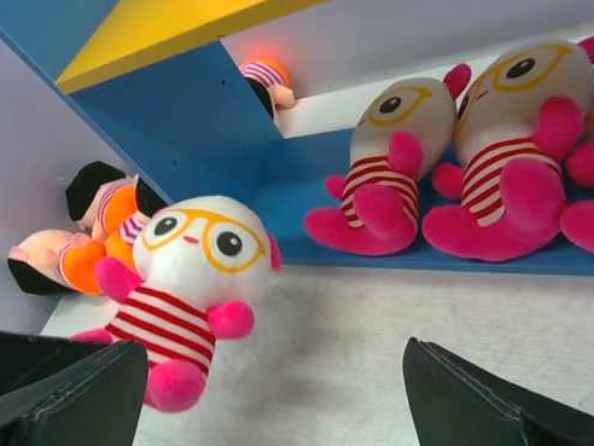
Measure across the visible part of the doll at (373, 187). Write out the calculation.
Physical size ≈ 16.9 cm
Endpoints: (351, 252), (412, 79)
Size in the image = √((412 - 351)² + (252 - 79)²) = 183 px
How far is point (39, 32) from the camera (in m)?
0.39
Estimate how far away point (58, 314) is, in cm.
73.9
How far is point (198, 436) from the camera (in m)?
0.47
